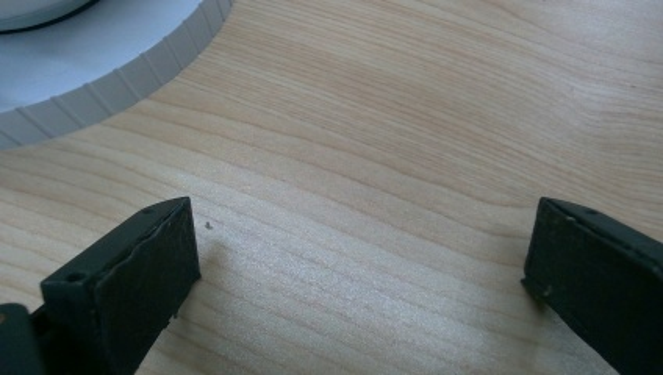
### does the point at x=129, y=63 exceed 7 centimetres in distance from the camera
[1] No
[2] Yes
2

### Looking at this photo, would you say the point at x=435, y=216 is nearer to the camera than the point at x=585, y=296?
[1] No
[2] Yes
1

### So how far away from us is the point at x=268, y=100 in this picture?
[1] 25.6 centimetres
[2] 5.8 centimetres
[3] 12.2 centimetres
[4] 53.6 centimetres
3

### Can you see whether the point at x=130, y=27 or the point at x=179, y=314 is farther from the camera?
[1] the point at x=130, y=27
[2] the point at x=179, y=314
1

